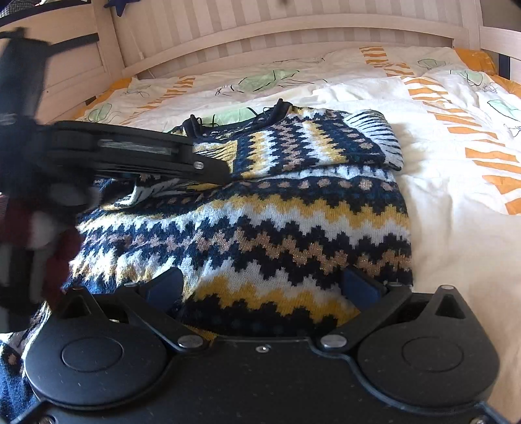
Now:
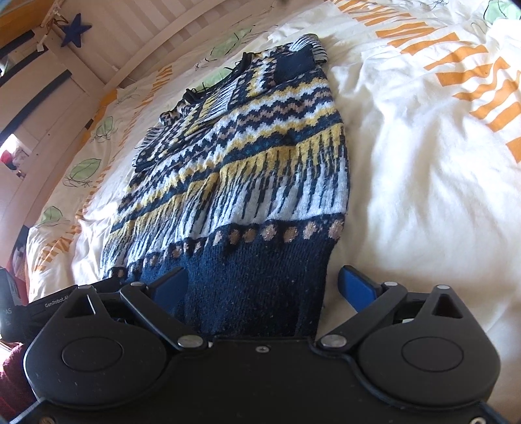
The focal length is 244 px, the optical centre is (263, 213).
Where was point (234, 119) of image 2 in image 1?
[231, 218]
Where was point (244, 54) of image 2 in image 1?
[280, 101]
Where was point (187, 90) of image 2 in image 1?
[192, 116]
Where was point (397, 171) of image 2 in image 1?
out of view
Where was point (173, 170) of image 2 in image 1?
[112, 250]
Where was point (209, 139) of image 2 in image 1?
[179, 228]
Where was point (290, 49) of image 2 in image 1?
[346, 122]
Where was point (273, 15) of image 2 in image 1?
[323, 68]
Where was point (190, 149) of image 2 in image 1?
[147, 225]
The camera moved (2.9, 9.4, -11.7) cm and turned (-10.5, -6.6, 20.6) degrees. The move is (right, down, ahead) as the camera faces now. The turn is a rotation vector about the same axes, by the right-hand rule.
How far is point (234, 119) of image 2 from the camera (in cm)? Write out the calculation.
Match in image 1: (231, 218)
Lens distortion: too large to triangulate
Depth by eye ≈ 28.3 cm
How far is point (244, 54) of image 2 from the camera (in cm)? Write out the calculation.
Match in image 1: (280, 101)
Lens distortion: too large to triangulate
Depth by eye ≈ 42.6 cm
